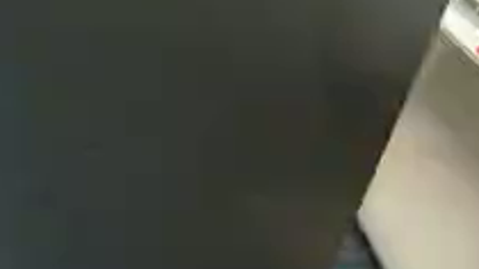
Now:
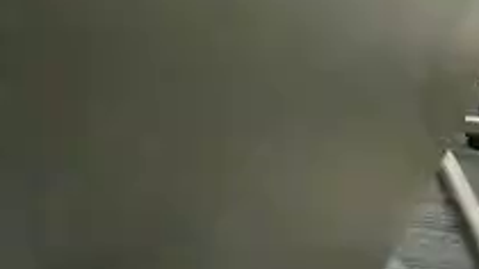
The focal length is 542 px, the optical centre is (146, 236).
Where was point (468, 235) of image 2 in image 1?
hidden
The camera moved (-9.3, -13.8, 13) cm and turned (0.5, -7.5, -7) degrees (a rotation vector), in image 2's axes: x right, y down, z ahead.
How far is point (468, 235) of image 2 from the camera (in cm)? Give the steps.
Match in image 1: hidden, so can't triangulate
Estimated depth ≈ 156.3 cm
